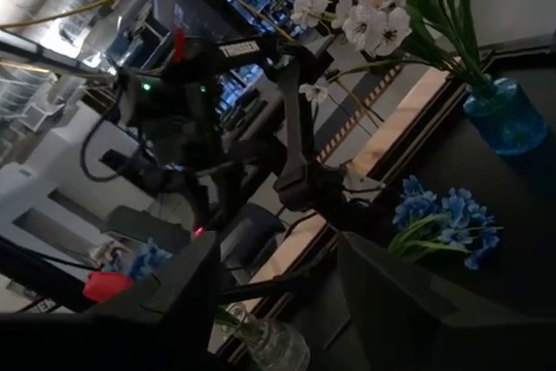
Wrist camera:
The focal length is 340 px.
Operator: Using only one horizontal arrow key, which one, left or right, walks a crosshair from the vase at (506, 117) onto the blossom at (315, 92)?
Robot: left
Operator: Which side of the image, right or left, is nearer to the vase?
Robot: right
